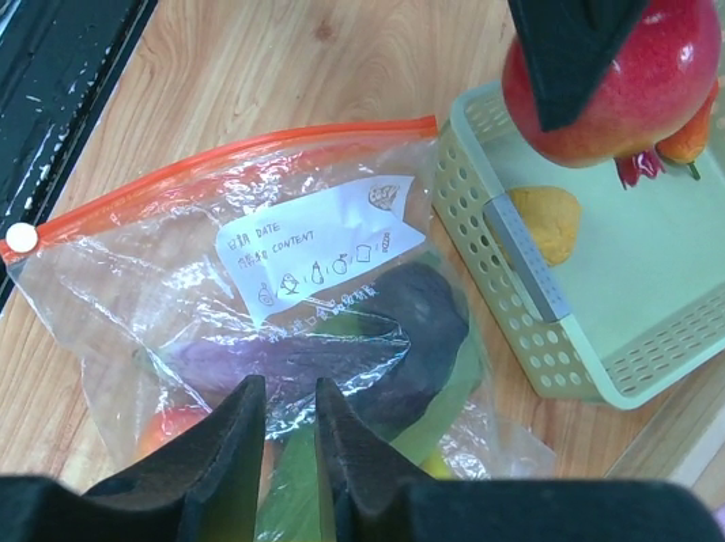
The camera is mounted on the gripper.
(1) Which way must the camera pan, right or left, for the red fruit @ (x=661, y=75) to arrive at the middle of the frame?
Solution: right
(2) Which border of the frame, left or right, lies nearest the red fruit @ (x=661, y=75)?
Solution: right
